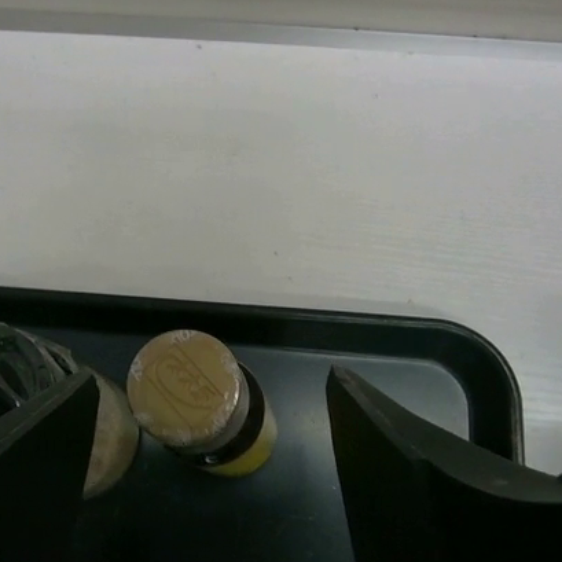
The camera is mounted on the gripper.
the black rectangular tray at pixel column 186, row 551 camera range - 0.260 meters.
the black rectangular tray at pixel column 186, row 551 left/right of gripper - Left.
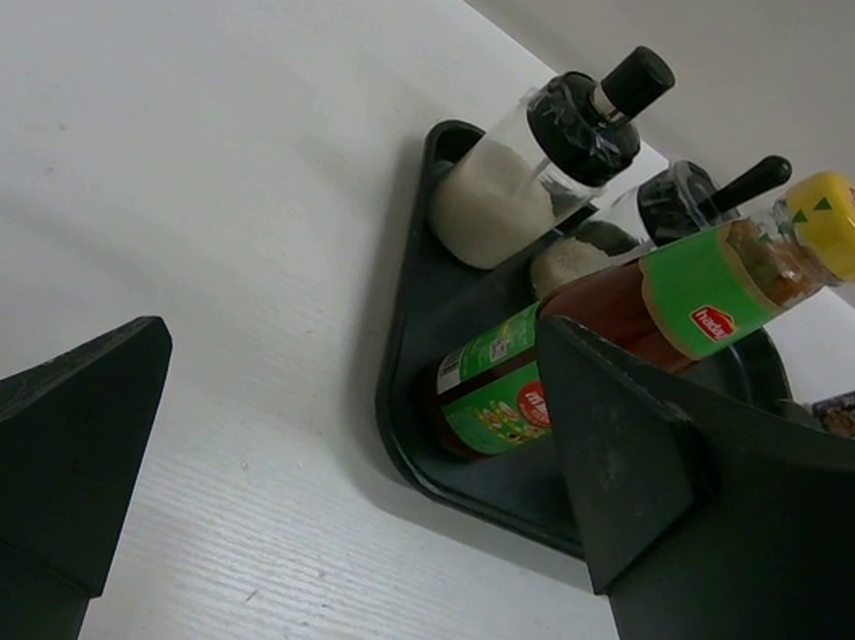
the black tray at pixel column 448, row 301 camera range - 0.349 meters.
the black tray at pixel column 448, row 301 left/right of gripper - Right.
